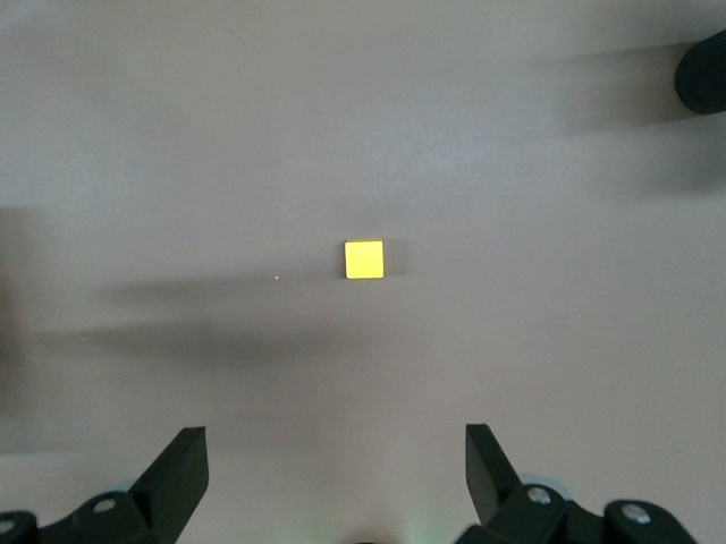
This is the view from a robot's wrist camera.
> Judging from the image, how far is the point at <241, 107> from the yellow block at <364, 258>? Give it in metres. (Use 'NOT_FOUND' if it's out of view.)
~0.272 m
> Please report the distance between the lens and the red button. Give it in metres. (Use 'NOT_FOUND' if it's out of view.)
NOT_FOUND
